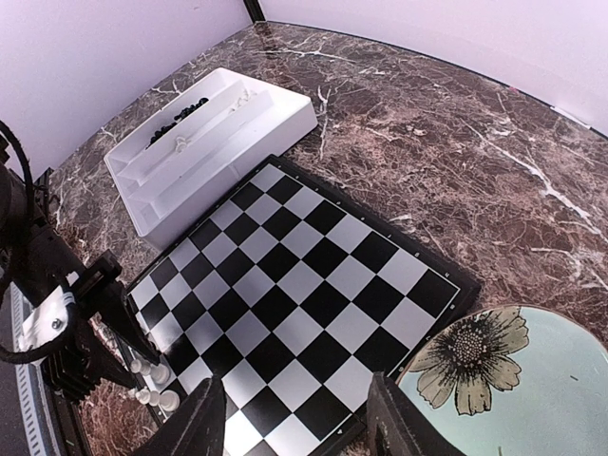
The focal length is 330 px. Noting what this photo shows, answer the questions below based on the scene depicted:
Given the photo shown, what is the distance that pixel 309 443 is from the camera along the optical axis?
0.205 meters

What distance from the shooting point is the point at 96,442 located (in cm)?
25.6

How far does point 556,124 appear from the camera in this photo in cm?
30.8

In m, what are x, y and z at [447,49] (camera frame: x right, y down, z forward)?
(0.254, -0.298, 0.446)

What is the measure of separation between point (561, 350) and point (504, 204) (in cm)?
15.3

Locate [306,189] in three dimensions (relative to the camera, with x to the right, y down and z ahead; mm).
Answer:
(12, -42, 343)

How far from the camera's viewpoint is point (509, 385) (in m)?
0.189

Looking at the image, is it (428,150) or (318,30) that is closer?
(428,150)

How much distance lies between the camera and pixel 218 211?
36.4 cm

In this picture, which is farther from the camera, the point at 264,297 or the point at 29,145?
the point at 29,145

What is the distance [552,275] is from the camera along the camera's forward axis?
22.7 cm

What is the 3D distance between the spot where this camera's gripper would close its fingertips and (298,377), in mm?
157

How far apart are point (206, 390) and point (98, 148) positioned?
2.376ft

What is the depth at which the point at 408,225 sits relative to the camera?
30.1 cm

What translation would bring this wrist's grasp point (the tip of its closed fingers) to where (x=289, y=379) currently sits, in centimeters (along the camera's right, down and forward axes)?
(-0.5, 6.6, 14.4)

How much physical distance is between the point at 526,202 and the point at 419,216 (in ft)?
0.386

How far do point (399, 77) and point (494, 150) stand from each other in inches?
7.81

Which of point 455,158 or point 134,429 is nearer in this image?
point 134,429

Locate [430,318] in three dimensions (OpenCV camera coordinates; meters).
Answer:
(0.105, 0.070, 0.232)

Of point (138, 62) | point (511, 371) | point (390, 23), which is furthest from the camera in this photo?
point (138, 62)

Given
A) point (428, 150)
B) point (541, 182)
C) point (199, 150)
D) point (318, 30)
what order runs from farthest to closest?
1. point (318, 30)
2. point (199, 150)
3. point (428, 150)
4. point (541, 182)

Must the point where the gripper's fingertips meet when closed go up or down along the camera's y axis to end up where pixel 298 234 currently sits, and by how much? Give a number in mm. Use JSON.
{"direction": "up", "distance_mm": 47}

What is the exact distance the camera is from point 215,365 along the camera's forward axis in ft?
0.856

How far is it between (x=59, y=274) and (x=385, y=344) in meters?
0.250

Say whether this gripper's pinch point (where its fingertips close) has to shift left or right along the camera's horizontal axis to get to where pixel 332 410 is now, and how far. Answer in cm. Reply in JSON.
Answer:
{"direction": "right", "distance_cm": 2.7}

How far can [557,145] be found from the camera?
0.962ft

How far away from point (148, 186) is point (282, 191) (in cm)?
20.5
